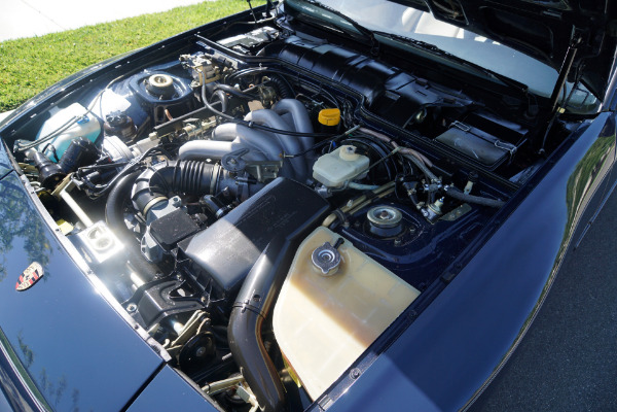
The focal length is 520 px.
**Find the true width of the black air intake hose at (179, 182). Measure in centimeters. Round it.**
8 centimeters

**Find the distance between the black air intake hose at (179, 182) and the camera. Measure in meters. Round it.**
1.37 meters

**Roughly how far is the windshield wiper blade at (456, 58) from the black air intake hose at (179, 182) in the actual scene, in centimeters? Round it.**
85 centimeters

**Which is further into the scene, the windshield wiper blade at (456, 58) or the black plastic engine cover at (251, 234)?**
the windshield wiper blade

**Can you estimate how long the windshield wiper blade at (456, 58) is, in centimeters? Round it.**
48 centimeters

